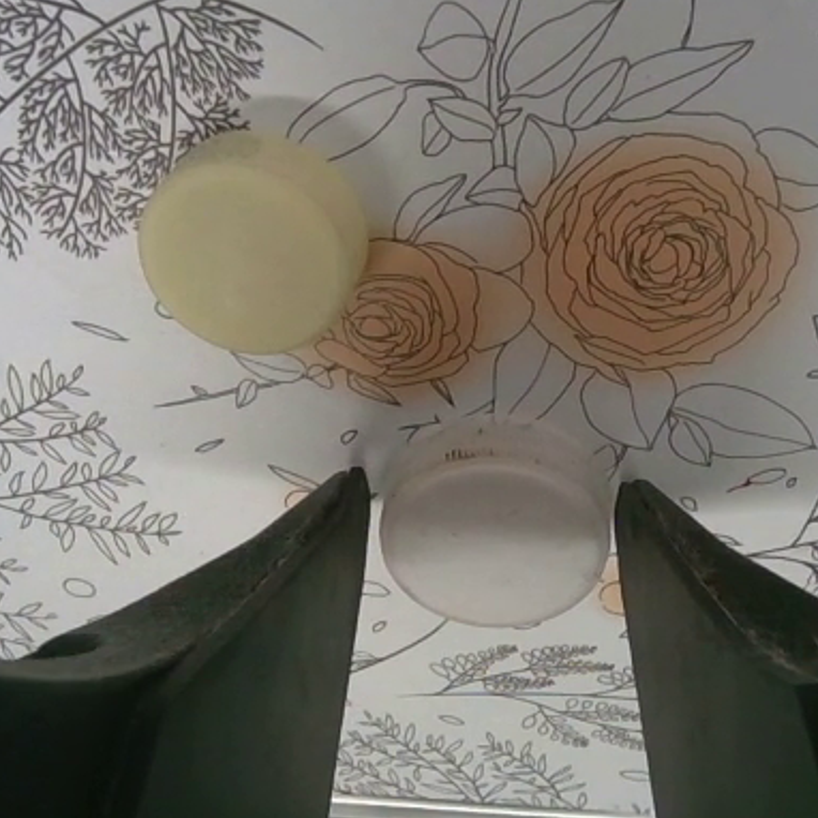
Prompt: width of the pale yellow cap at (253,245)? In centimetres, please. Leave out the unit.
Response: 3

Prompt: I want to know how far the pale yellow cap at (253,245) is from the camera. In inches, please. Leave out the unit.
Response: 4

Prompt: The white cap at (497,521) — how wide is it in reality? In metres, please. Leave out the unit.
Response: 0.04

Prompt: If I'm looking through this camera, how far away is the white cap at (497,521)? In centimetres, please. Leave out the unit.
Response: 14

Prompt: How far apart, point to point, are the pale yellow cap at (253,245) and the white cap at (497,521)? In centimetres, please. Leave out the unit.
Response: 6

